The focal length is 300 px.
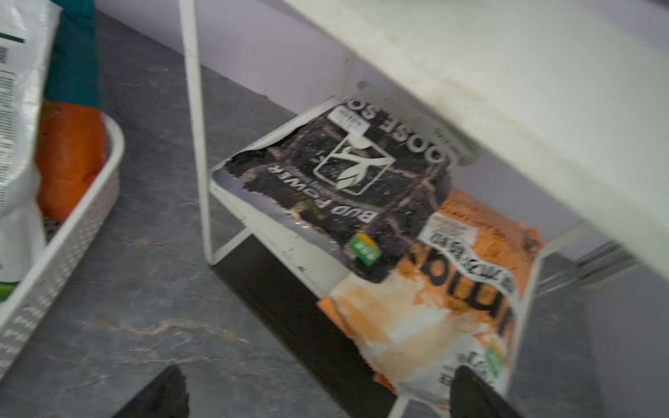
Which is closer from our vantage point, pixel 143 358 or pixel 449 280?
pixel 449 280

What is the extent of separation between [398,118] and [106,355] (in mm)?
387

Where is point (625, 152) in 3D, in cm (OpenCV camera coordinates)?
(9.8, -1.7, 10.8)

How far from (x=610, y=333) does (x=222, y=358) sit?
0.617 m

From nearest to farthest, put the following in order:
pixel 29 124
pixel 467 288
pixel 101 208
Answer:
pixel 467 288
pixel 29 124
pixel 101 208

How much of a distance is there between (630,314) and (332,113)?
1.911 ft

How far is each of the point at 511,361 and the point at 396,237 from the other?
0.348 ft

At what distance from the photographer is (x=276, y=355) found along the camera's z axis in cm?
35.4

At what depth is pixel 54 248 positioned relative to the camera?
26.1 centimetres

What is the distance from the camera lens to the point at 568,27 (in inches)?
6.97

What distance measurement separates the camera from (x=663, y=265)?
9.0 centimetres

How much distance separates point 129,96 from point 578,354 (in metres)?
0.857

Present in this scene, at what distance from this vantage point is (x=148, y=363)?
1.012 ft

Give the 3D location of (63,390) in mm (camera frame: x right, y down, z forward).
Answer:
(-271, 169, 274)

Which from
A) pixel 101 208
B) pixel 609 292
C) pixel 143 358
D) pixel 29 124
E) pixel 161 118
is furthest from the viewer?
pixel 609 292

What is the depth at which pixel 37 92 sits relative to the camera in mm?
261

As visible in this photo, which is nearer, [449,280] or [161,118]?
[449,280]

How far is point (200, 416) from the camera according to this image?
0.299 metres

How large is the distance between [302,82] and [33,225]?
430mm

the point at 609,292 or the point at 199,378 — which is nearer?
the point at 199,378

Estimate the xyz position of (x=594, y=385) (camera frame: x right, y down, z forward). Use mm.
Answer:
(399, 255, 481)

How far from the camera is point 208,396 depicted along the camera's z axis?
31.0 cm

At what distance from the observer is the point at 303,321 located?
379 mm
